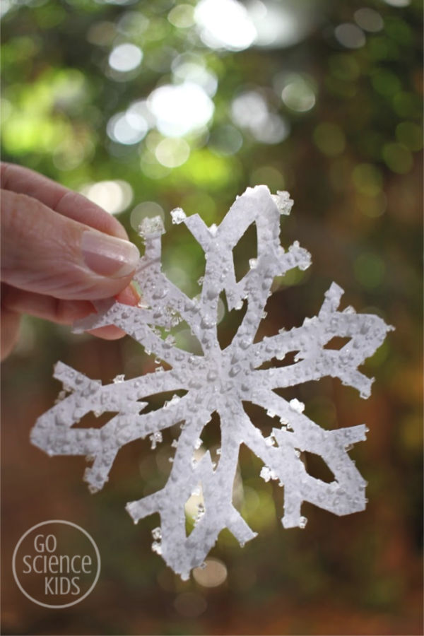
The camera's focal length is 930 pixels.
**Question:** Please determine how far apart the white snowflake cutout near x=220, y=386 and the point at x=84, y=234 are.
A. 0.048 metres
B. 0.035 metres
**Answer:** A

**Question:** Please compute the straight-line distance between the point at x=95, y=473 and the point at x=169, y=524.
A. 0.021 metres
B. 0.156 metres
C. 0.040 metres
D. 0.079 metres
**Answer:** A

**Question:** What depth would a depth sensor at the camera report for the point at x=290, y=504?
A. 0.855 metres
B. 0.342 metres
C. 0.541 metres
D. 0.216 metres
**Answer:** D

**Question:** Give me the depth of the white snowflake cutout.
A. 0.219 metres
B. 0.389 metres
C. 0.123 metres
**Answer:** A

**Question:** At what distance from the camera does the point at x=169, y=524 appear?
A. 0.358 metres
B. 0.212 metres
C. 0.125 metres
D. 0.604 metres
**Answer:** B

**Question:** camera to the point at x=84, y=234 distance pls
A. 0.047 metres
B. 0.220 metres
C. 0.078 metres
D. 0.131 metres
**Answer:** B

